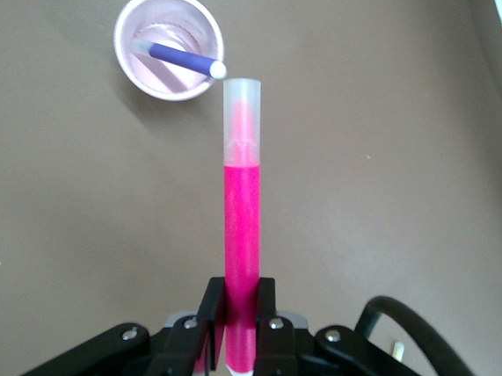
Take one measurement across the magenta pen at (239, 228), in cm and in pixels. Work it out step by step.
Actual span ≈ 1.5 cm
Edges: (224, 228), (259, 228)
Apparent span = 259 - 224 = 35 px
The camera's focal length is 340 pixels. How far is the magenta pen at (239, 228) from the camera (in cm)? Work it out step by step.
Depth = focal length * actual span / apparent span = 340 * 1.5 / 35 = 14.6 cm
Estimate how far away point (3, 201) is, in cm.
35.7
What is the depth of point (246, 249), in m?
0.145
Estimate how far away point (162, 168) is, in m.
0.404
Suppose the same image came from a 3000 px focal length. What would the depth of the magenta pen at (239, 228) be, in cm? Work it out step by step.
Depth = focal length * actual span / apparent span = 3000 * 1.5 / 35 = 128.6 cm
